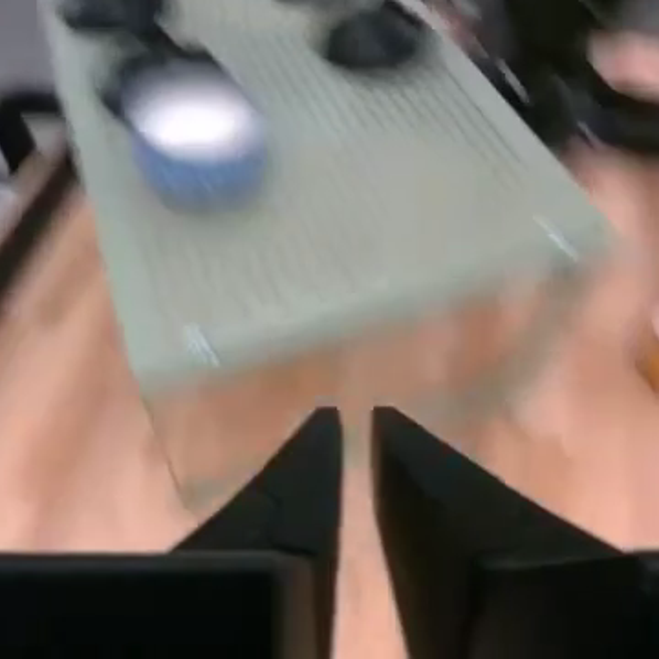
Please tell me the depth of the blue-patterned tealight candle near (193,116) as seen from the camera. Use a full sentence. The blue-patterned tealight candle near (193,116) is at a depth of 27.0 centimetres.
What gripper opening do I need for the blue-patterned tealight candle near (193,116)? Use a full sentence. The span of the blue-patterned tealight candle near (193,116) from edge to edge is 6.3 centimetres.
